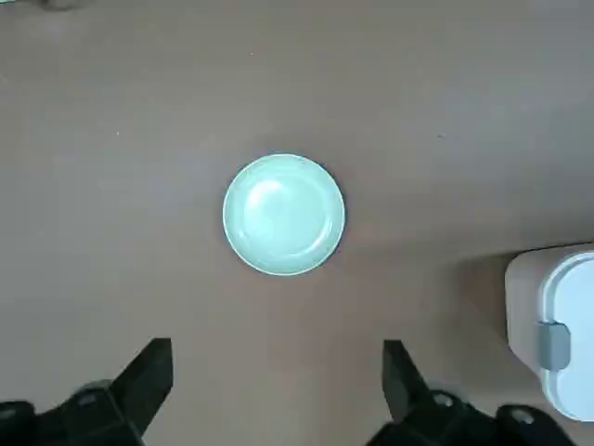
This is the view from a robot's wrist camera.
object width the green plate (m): 0.20
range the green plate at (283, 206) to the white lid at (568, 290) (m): 0.42
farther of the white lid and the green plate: green plate
